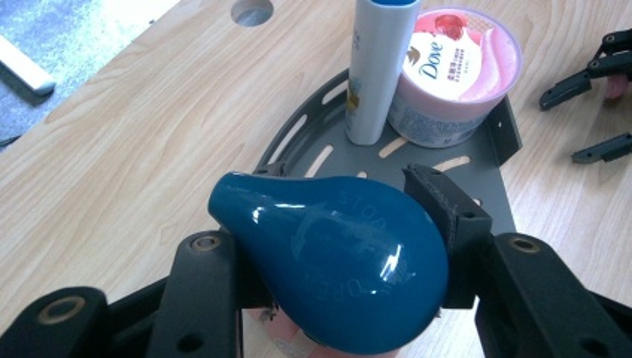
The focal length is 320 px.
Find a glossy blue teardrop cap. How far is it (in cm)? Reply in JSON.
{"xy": [339, 237], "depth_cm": 7.2}
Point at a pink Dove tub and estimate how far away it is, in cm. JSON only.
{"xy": [464, 57], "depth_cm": 24.4}
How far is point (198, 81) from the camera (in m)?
0.337
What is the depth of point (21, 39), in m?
1.233
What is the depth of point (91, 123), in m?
0.323
